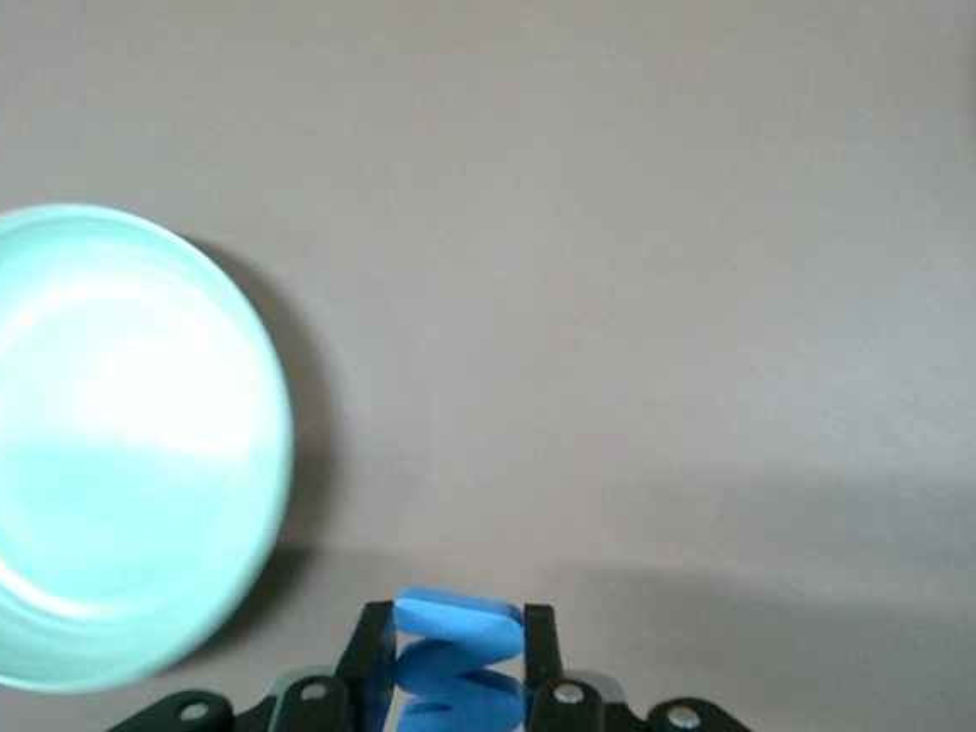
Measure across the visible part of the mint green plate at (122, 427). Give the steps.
Real size ~ 19.0 cm
Edges: (121, 683), (122, 214)
Size in pixels = sqrt((122 - 121)**2 + (683 - 214)**2) = 469 px
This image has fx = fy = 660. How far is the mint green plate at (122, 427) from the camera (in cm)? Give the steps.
Depth = focal length * real size / size in pixels = 660 * 19.0 / 469 = 26.7 cm
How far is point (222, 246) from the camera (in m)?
0.291
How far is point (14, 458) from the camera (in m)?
0.293
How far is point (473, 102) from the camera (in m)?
0.282
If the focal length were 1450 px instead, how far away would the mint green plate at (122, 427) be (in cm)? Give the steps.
Depth = focal length * real size / size in pixels = 1450 * 19.0 / 469 = 58.7 cm
